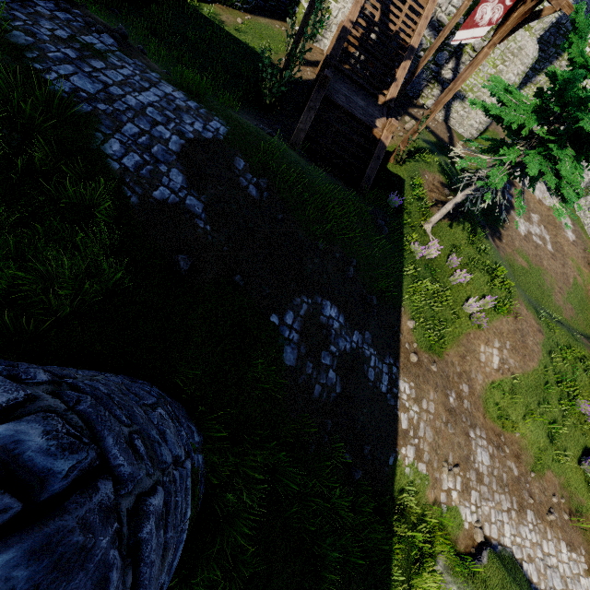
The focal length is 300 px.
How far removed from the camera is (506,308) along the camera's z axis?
1305 cm

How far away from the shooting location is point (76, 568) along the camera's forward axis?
112cm

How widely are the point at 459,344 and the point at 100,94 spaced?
42.5 ft

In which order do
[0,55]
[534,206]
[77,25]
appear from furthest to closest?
[534,206] > [77,25] > [0,55]

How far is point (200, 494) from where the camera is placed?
4.17 m

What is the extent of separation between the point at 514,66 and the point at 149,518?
92.7 feet

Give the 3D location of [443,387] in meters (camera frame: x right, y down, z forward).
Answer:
(5.10, 3.17, 10.10)

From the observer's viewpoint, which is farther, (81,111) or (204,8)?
(204,8)

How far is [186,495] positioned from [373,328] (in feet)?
22.6

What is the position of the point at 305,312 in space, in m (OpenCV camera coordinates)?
(0.25, 0.43, 7.00)

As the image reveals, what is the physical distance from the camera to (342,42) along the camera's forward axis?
12328 mm

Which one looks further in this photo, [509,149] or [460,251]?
[460,251]

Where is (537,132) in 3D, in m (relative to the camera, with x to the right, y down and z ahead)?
(7.74, -5.18, 9.40)

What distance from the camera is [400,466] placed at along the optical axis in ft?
26.5

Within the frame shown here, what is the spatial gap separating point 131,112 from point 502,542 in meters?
14.7

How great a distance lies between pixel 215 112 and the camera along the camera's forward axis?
291 inches

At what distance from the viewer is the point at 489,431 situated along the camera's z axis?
34.8 feet

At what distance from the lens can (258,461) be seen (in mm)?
5270

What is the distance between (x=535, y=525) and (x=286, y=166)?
13886mm

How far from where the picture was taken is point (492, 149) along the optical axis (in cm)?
1131

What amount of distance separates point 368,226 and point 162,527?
928 centimetres

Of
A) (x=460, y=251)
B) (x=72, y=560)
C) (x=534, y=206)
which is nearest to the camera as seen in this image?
(x=72, y=560)

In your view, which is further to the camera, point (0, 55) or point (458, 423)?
point (458, 423)
